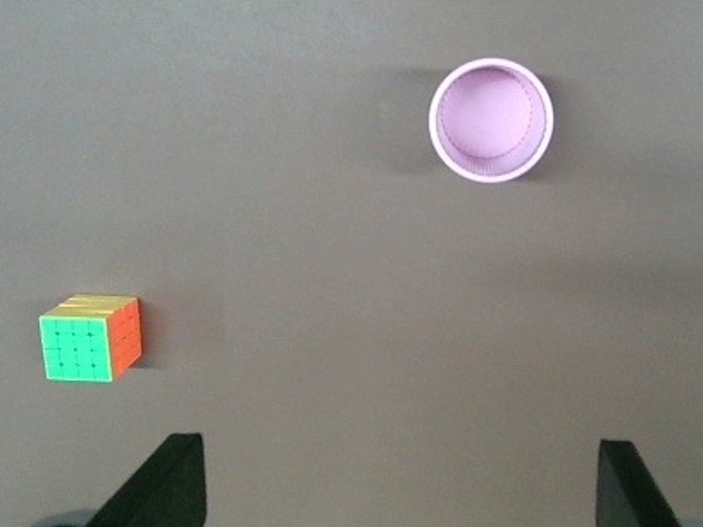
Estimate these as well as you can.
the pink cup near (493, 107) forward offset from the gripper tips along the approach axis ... 423 mm
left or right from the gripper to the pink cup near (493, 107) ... right
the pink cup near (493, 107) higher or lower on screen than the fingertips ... higher
